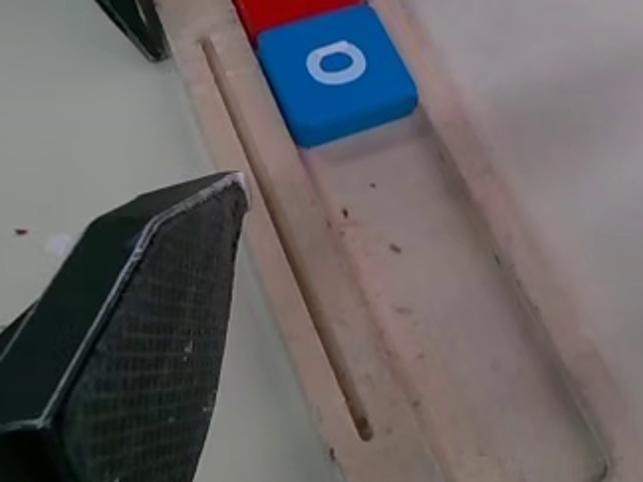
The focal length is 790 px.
Find the distance between the wooden tray seen at column 487, row 439 and the camera. No need to be exact.
0.16 metres
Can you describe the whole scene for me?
A light wooden tray with a long narrow slot along one side lies diagonally across a pale surface. At its upper end sit a blue tile with a white ring-shaped O on it and a red piece that is partly cut off, while the rest of the tray is empty apart from a few dark specks. Dark gripper fingers reach in from the left, one of them large with a textured face.
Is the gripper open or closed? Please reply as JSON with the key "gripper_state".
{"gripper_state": "open"}
Estimate the distance that separates pixel column 143, row 123 and pixel column 443, row 437. No need to be exact.
0.10 metres
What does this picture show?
A close-up of a light wooden tray holding a blue tile marked with a white letter O and part of a red piece, with dark gripper fingers at the left.
